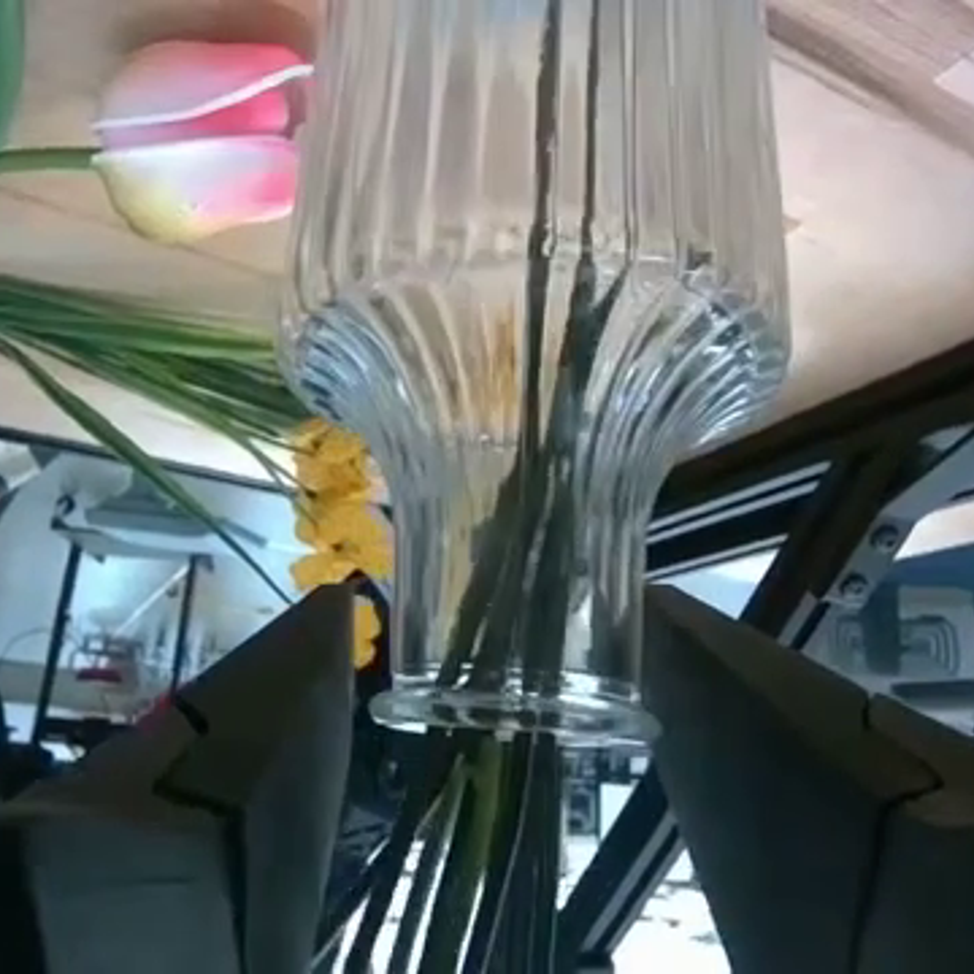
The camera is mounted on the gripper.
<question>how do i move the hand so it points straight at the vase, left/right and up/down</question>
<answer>right 0.0 cm, up 3.8 cm</answer>
